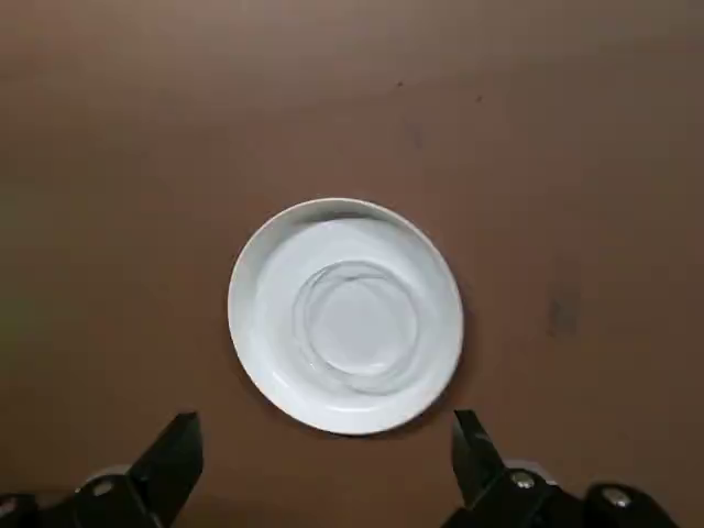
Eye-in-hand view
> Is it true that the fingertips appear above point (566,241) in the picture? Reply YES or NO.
NO.
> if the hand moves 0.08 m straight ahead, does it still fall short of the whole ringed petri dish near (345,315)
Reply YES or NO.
YES.
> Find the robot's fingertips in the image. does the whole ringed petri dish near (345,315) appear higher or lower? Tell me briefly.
In the image, the whole ringed petri dish near (345,315) appears higher than the robot's fingertips.
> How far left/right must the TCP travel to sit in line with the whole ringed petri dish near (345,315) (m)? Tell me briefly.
From here, 0.002 m to the right.
